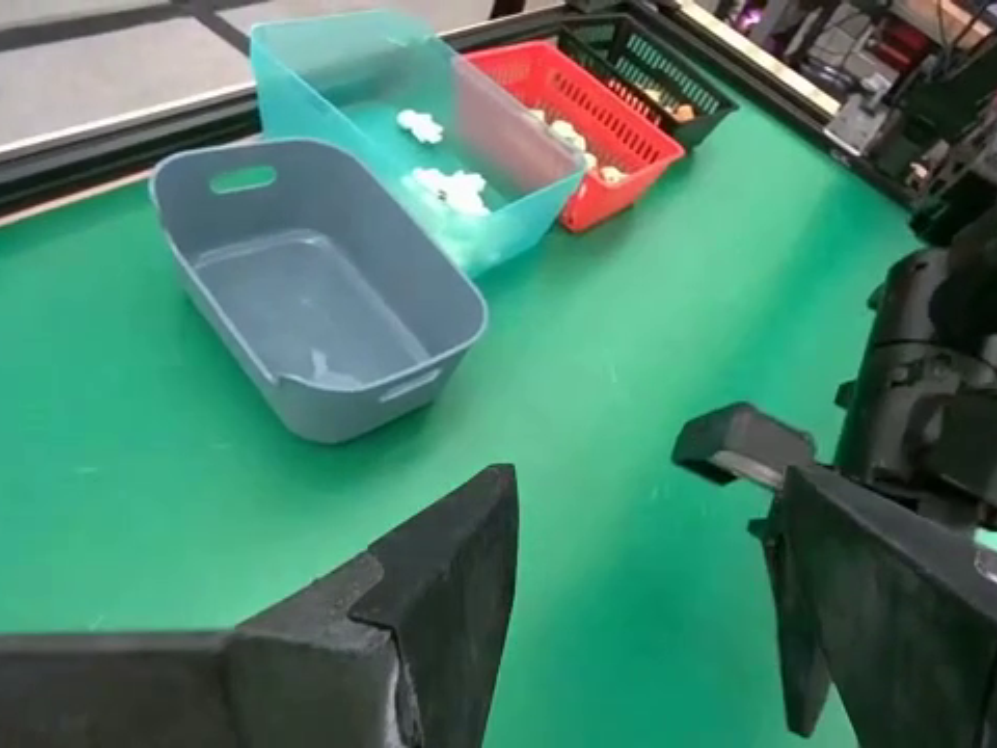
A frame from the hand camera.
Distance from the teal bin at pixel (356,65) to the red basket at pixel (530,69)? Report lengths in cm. The vector from the red basket at pixel (530,69) to the teal bin at pixel (356,65) has a length of 14.4 cm.
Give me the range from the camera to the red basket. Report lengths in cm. From the viewpoint of this photo, the red basket is 53.8 cm away.
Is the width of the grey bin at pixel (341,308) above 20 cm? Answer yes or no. No.
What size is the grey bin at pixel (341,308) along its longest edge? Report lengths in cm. Based on the photo, the length of the grey bin at pixel (341,308) is estimated at 15.9 cm.
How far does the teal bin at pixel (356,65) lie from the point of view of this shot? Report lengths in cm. The camera is separated from the teal bin at pixel (356,65) by 45.3 cm.
